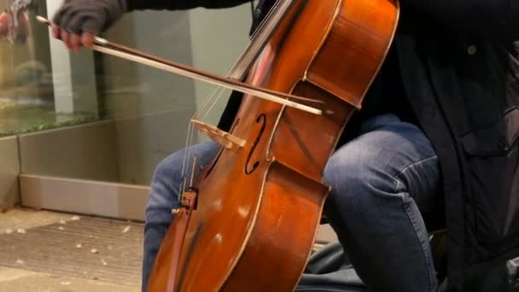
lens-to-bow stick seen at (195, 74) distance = 2.36 metres
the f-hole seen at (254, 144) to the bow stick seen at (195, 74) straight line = 0.19 metres
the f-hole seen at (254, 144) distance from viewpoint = 2.36 metres
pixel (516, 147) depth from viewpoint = 2.45 metres
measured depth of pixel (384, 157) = 2.39 metres
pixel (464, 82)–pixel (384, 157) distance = 0.25 metres
